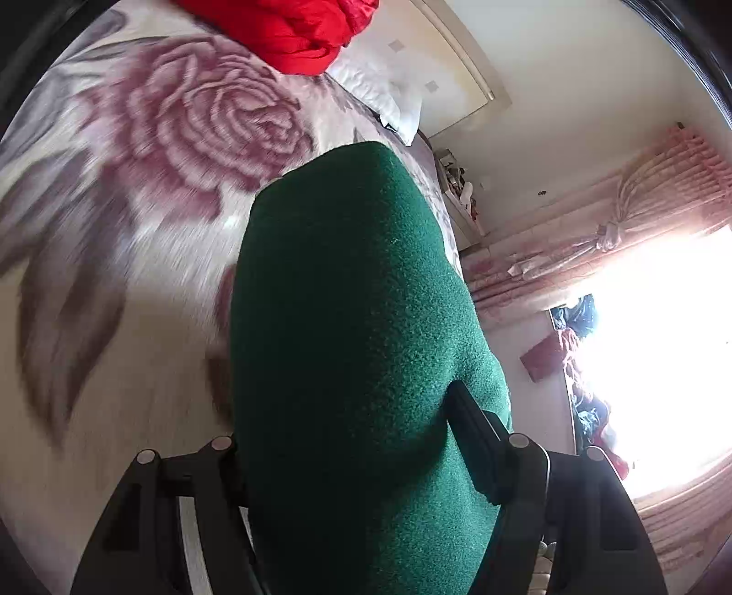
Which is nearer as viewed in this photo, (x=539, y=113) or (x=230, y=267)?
(x=230, y=267)

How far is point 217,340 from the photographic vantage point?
0.221 meters

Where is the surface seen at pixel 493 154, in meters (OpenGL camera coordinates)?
(0.709, 0.884, -1.286)

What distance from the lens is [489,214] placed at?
5.571ft

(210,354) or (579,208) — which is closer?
(210,354)

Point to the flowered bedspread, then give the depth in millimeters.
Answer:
(151,192), 195 millimeters

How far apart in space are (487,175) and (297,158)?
142.6 centimetres

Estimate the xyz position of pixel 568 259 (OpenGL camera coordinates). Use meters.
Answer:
(0.982, 0.251, -1.094)

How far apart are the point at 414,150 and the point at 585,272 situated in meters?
1.005

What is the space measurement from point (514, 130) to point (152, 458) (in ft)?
5.714

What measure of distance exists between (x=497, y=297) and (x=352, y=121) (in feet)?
3.754

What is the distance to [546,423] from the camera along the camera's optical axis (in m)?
1.107

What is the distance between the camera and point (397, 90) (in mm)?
820

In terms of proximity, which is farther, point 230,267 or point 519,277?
point 519,277

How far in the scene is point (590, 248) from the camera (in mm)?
1018

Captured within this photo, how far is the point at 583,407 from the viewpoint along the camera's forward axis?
45.23 inches

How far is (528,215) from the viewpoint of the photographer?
4.673 feet

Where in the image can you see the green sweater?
(357, 330)

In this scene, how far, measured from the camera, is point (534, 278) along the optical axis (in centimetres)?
124.6
